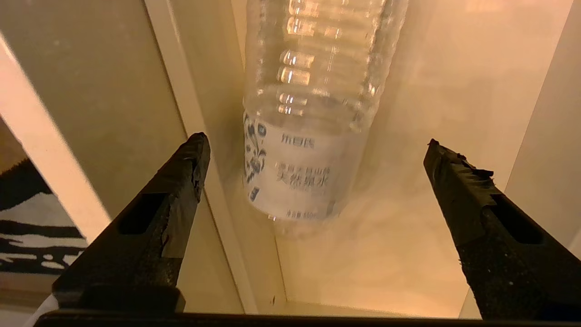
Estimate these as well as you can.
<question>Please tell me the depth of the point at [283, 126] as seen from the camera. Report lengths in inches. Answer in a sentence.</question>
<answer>The point at [283, 126] is at a depth of 5.7 inches.</answer>
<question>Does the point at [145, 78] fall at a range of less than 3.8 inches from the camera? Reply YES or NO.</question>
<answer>NO</answer>
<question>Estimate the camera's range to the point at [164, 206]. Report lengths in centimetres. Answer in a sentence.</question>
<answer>From the lens, the point at [164, 206] is about 8.2 centimetres away.</answer>
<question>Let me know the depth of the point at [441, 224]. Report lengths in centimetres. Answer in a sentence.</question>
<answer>Along the camera's viewing axis, the point at [441, 224] is 26.3 centimetres out.</answer>
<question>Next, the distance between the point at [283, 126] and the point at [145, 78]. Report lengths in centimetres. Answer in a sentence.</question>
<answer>From the point at [283, 126] to the point at [145, 78] it is 6.6 centimetres.</answer>
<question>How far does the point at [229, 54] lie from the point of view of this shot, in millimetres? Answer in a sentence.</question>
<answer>From the viewpoint of this photo, the point at [229, 54] is 183 millimetres away.</answer>
